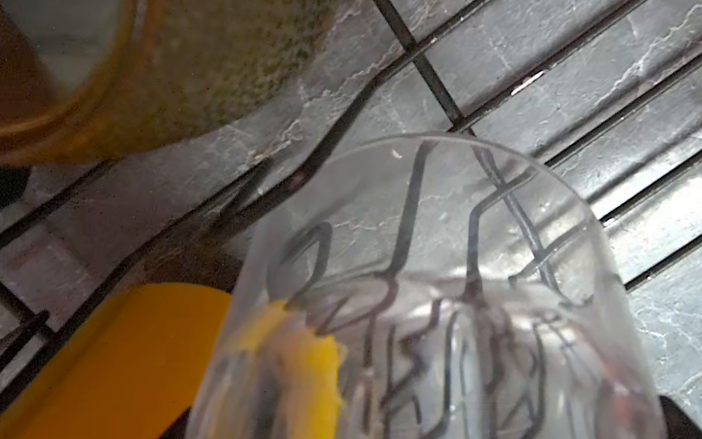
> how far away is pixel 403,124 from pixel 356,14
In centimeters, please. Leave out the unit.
3.7
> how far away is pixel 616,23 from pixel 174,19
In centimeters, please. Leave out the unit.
14.2
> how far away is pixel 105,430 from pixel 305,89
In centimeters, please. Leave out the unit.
9.9
